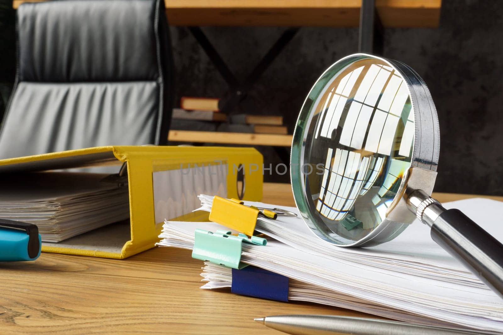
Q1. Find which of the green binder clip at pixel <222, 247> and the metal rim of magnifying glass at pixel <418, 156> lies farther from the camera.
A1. green binder clip

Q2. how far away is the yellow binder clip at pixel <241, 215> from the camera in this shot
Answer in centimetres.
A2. 36.0

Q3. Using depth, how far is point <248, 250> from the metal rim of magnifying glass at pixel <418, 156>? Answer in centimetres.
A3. 10.5

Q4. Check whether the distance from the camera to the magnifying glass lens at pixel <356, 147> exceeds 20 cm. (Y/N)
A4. Y

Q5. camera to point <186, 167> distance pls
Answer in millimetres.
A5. 489

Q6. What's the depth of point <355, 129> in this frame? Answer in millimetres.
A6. 338

